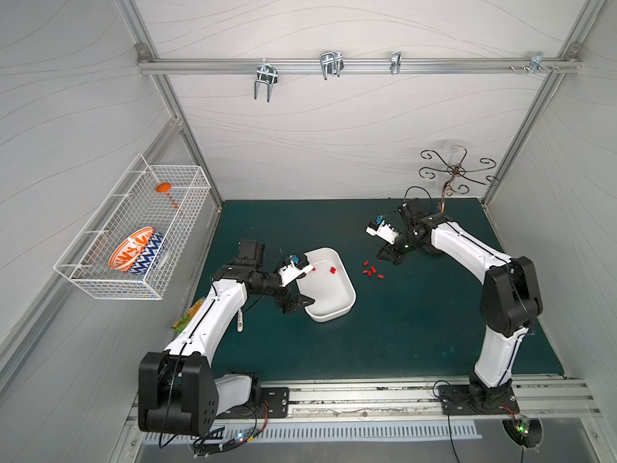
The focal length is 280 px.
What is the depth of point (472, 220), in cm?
119.5
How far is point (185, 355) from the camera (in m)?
0.425
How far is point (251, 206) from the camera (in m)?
1.249
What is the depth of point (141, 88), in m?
0.788
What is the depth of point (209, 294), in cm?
54.3
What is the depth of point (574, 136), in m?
0.812
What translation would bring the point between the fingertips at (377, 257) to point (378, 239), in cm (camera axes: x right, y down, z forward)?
-0.7, -6.2, -7.7
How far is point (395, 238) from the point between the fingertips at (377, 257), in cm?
11.1
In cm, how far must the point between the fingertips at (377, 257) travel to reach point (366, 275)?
12.3
